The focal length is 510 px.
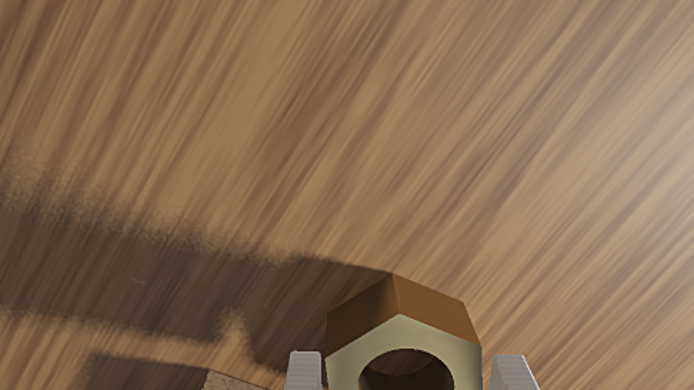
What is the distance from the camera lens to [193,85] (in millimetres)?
125

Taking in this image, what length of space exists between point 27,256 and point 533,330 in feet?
0.474

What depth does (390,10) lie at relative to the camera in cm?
12.0

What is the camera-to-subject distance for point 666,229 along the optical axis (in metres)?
0.139

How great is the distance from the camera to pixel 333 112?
0.128 meters

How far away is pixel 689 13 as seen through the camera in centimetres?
12.1

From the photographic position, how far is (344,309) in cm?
14.3

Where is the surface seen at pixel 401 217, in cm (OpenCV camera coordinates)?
(1.5, 0.6, 13.8)

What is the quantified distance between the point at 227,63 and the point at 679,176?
11.8cm

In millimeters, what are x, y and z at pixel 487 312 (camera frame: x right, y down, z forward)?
(40, 33, 148)

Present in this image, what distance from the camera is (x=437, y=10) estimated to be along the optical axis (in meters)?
0.120

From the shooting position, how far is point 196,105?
127 mm

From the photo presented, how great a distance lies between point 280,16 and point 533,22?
5.9cm

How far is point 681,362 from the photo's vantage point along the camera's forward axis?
15.4cm

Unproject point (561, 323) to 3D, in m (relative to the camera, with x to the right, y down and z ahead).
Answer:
(0.061, 0.036, 0.149)

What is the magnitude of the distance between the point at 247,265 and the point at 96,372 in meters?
0.061
